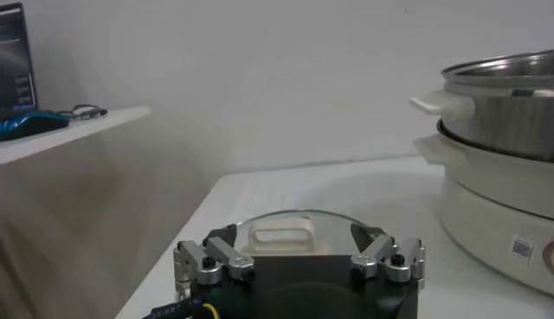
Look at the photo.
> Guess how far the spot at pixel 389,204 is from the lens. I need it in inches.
19.6 inches
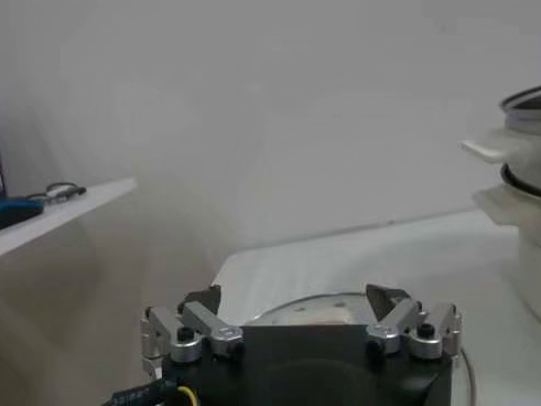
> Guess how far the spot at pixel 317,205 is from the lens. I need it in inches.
28.2 inches
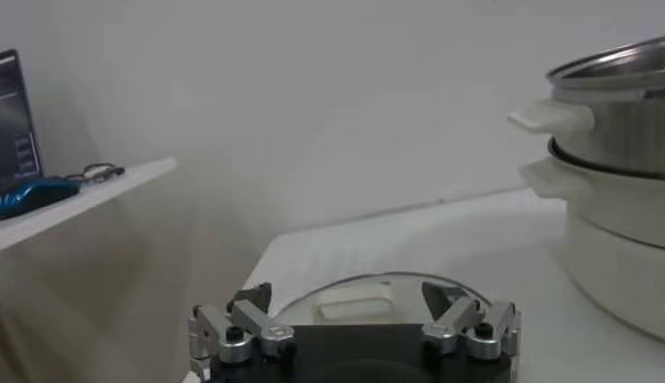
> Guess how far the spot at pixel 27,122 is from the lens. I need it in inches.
26.6 inches
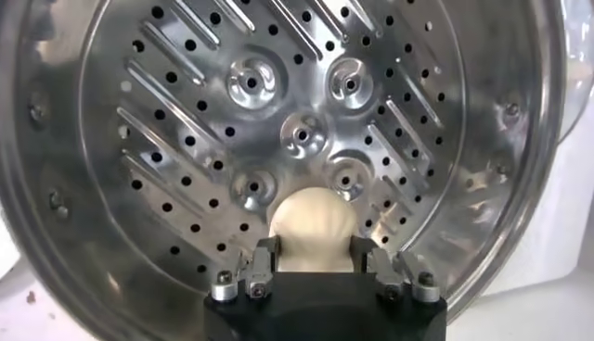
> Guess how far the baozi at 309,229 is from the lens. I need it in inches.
8.9 inches
